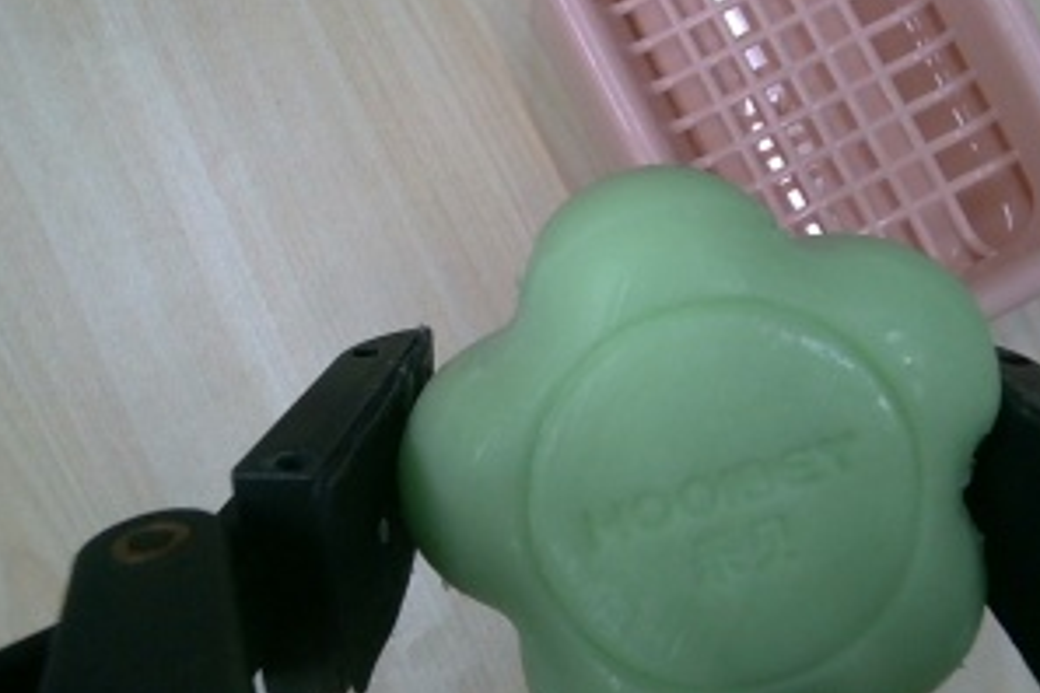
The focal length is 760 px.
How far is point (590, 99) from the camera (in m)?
0.157
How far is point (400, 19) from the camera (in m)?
0.185
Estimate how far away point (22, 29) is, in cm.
18.4
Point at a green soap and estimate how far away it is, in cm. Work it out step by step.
Pixel: (688, 453)
Opposite edges: (406, 438), (965, 478)
Span in the image = √((965 - 406)² + (478 - 438)²) = 560 px
Physical span ≈ 5.6 cm
Depth = focal length · physical span / span in the image = 760 · 5.6 / 560 = 7.6 cm
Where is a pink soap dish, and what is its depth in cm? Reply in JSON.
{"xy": [800, 50], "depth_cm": 17.0}
